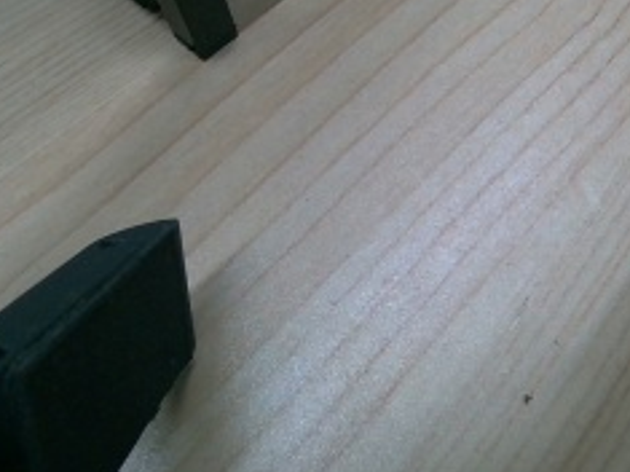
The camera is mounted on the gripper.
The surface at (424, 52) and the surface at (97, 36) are 3.7cm apart.
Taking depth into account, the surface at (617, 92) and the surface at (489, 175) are 1.7cm apart.
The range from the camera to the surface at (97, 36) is 6.8cm.
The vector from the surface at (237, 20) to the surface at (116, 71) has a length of 1.4cm.
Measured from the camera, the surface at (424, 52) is 6.2cm away.
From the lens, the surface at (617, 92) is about 5.6cm away.
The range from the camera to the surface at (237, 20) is 6.7cm.
